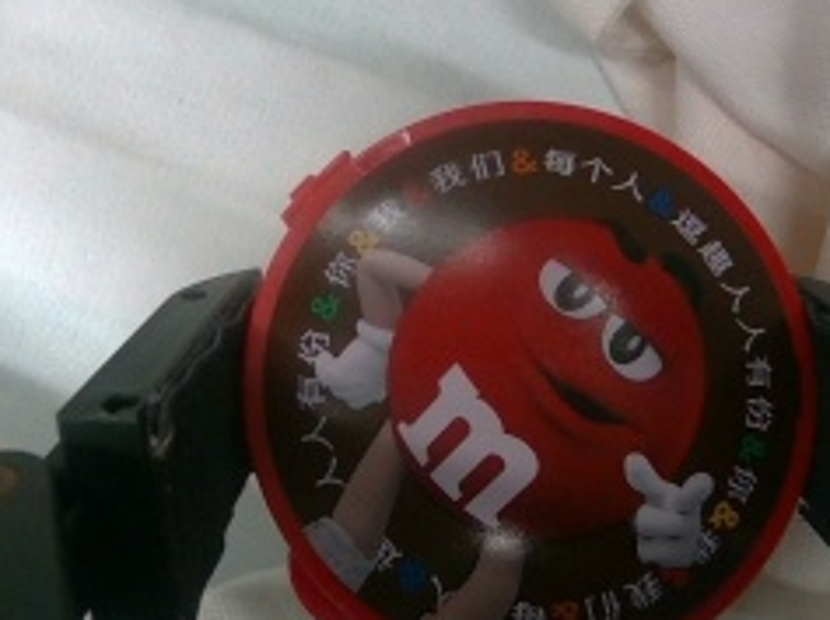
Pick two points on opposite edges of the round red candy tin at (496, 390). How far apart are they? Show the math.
Actual size ≈ 6.2 cm
Edges: (246, 390), (810, 390)
Size in pixels = 810 - 246 = 564 px
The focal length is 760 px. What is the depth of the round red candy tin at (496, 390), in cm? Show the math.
Distance from the camera = focal length · actual size / size in pixels = 760 · 6.2 / 564 = 8.4 cm
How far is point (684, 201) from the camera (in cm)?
8.4
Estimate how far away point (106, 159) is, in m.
0.160
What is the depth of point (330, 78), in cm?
16.5
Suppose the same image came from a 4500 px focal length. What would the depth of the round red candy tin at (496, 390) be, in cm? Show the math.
Distance from the camera = focal length · actual size / size in pixels = 4500 · 6.2 / 564 = 49.5 cm
